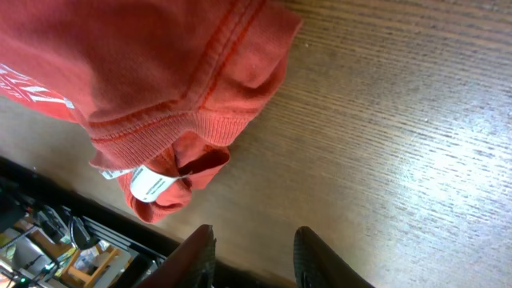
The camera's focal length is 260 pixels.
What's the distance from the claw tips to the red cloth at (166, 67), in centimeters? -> 7.6 cm
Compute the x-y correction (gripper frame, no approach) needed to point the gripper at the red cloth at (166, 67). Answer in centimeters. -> 3.6 cm left, 5.5 cm up
